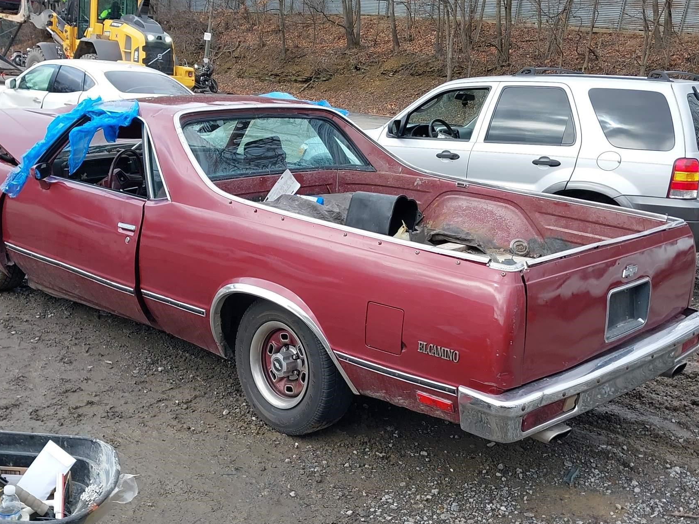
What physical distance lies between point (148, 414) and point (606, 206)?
2.92 meters

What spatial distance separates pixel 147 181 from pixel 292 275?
1.36m

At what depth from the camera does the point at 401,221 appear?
454cm

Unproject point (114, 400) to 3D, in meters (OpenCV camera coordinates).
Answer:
(-1.37, 0.81, 4.67)

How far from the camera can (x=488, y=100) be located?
771cm

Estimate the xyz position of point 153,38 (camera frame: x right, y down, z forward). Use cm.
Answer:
(-520, -594, 2131)

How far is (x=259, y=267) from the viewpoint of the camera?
4111mm

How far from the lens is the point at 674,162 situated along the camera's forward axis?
6593 mm

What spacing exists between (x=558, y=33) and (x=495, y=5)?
17.7ft

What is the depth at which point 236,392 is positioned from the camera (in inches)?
191

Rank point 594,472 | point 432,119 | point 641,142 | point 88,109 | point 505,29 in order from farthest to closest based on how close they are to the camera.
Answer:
point 505,29, point 432,119, point 641,142, point 88,109, point 594,472

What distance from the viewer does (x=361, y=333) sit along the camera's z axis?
3.71 m

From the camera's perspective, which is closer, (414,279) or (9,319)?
(414,279)

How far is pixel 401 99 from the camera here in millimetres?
23122

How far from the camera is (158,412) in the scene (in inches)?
179

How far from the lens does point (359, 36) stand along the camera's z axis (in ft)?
89.8

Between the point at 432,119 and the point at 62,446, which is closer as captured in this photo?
the point at 62,446

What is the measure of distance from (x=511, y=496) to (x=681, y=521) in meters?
0.74

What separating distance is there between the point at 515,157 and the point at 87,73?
7489mm

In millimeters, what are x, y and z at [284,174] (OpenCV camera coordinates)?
(-406, -546, 5068)

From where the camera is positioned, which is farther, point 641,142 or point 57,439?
point 641,142

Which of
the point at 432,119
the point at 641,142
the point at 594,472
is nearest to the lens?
the point at 594,472

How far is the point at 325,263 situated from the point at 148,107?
1922 mm
